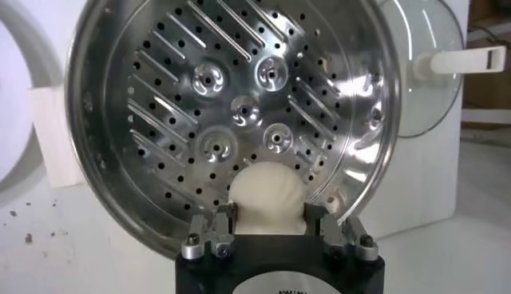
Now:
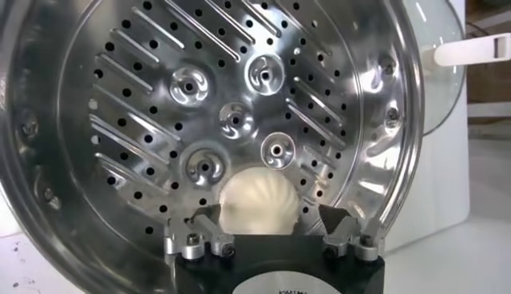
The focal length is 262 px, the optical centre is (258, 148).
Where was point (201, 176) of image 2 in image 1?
[213, 155]
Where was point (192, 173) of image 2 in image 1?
[206, 152]
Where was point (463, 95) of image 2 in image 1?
[458, 101]
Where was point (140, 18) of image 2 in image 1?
[172, 22]
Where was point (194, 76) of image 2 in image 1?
[212, 71]
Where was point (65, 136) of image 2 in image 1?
[109, 114]
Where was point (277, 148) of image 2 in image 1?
[277, 137]
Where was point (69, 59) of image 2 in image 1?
[116, 53]
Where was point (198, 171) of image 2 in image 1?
[210, 150]
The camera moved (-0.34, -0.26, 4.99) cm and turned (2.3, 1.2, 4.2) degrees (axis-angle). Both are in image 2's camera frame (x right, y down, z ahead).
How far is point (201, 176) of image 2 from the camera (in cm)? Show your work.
In image 1: (213, 155)
Lens distortion: small
Without the rotation = (213, 155) rotated by (-2.3, -1.2, -4.2) degrees = (208, 169)
Parallax in x = 208 - 201 = 7 px, too small to triangulate
Depth ≈ 23.9 cm
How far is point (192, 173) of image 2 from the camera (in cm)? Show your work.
In image 1: (206, 152)
Lens distortion: small
Without the rotation = (206, 152) rotated by (-2.3, -1.2, -4.2) degrees = (201, 167)
Parallax in x = 201 - 192 = 9 px, too small to triangulate
Depth ≈ 23.7 cm
